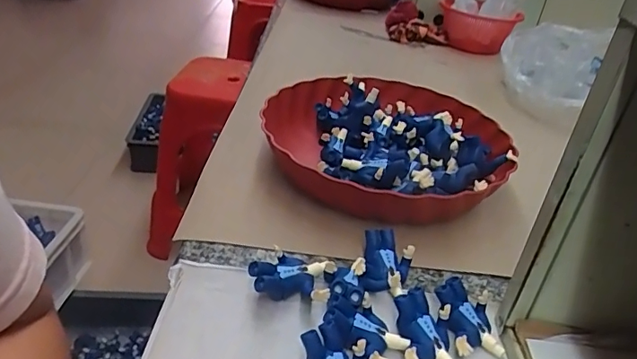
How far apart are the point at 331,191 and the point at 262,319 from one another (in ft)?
0.41

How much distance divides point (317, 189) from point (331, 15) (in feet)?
2.19

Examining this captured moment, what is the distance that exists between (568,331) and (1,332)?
347 mm

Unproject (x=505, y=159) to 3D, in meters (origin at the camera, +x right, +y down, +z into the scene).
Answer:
(0.170, -0.018, 0.456)

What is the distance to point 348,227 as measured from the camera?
17.09 inches

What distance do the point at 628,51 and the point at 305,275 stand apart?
232 millimetres

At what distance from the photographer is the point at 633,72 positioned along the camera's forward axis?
241 millimetres

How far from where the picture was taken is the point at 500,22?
85.9 cm

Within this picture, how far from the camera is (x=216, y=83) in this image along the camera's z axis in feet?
4.33

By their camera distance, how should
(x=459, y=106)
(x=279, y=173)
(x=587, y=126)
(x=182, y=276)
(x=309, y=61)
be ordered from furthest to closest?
(x=309, y=61) > (x=459, y=106) > (x=279, y=173) > (x=182, y=276) > (x=587, y=126)

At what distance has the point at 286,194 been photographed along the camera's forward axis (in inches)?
18.27

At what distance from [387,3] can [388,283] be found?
917mm

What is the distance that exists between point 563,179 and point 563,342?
0.12 metres

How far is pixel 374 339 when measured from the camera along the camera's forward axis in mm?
319

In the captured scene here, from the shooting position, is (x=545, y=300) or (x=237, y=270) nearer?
(x=545, y=300)

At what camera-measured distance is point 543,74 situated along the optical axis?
0.67 meters

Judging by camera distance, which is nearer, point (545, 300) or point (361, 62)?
point (545, 300)

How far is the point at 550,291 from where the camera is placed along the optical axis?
31.9 centimetres

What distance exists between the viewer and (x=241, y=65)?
1.41 metres

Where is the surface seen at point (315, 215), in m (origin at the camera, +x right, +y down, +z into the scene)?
(-0.003, 0.032, 0.446)

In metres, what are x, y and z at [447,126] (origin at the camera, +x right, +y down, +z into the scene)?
(0.130, -0.053, 0.507)

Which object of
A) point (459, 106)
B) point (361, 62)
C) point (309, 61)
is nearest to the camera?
point (459, 106)

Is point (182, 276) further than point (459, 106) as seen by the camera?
No
